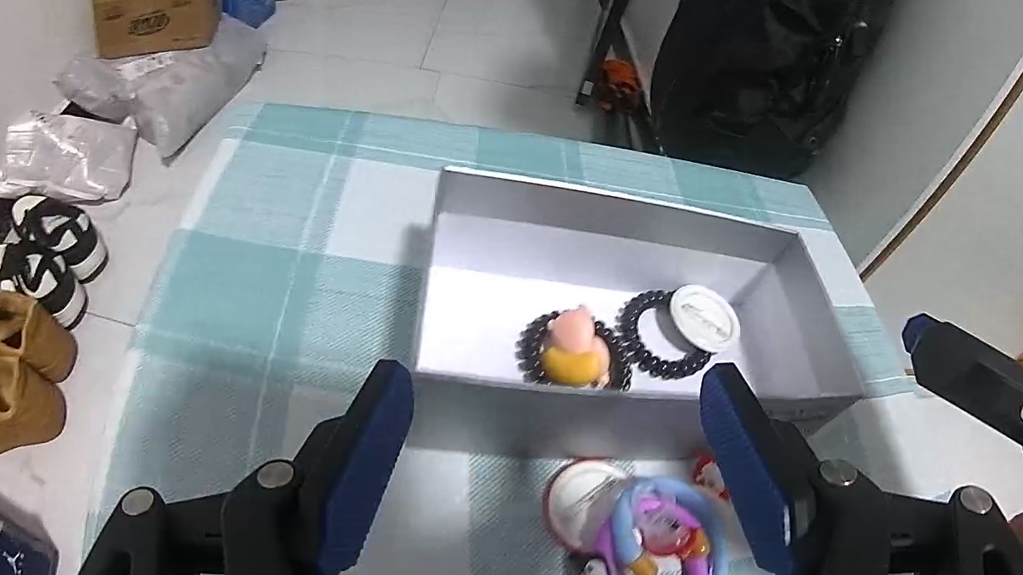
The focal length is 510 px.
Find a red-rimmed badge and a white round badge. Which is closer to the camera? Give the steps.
Red-rimmed badge: at (576, 498), depth ≈ 18.7 cm
White round badge: at (705, 319), depth ≈ 25.5 cm
Depths: 18.7 < 25.5
Closer to the camera: red-rimmed badge
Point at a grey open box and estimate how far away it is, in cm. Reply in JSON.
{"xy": [605, 211], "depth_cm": 23.0}
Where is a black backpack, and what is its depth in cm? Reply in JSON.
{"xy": [788, 12], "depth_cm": 43.4}
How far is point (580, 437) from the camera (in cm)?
18.0
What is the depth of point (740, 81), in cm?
51.2
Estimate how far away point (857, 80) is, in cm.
50.3
